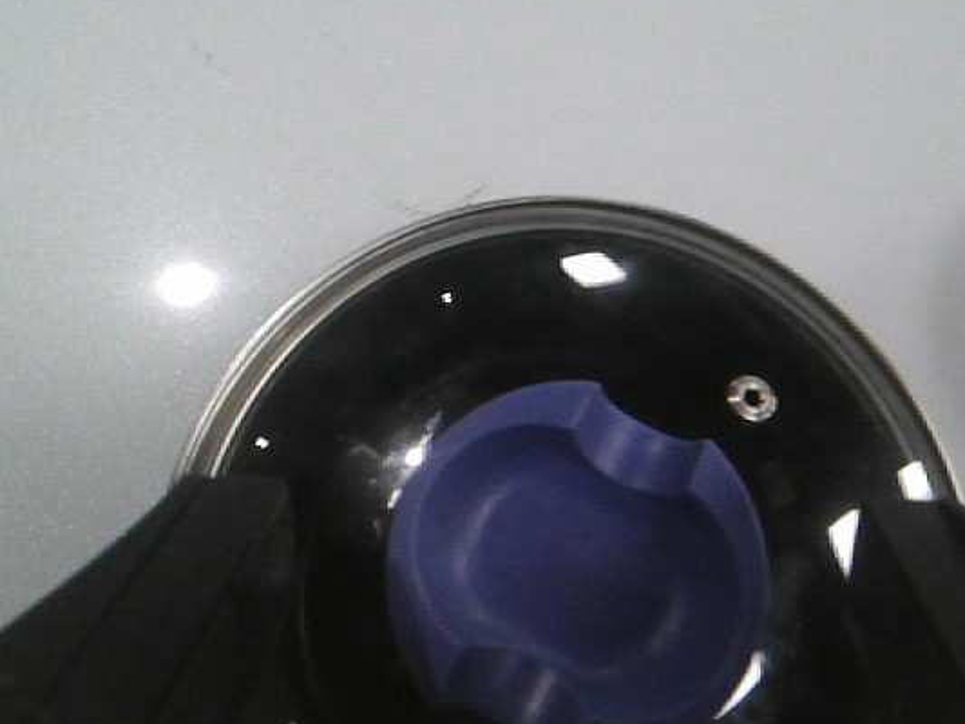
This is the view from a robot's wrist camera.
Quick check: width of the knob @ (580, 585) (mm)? 58 millimeters
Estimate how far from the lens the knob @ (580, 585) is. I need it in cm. 14.0 centimeters
